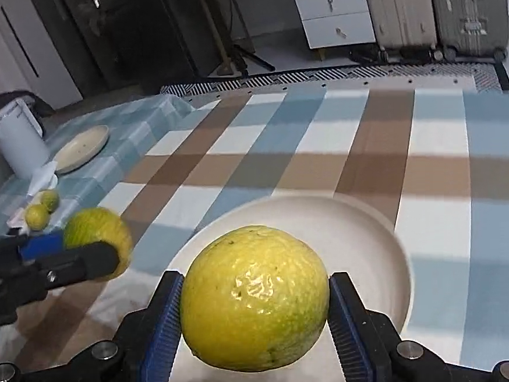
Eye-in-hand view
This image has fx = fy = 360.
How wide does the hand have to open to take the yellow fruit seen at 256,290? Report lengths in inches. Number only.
1.8

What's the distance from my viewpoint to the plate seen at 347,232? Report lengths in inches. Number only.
11.1

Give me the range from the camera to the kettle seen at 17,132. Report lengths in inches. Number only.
36.1

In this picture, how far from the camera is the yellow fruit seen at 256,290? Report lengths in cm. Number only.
9.6

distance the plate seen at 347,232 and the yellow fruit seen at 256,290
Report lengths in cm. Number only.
19.9

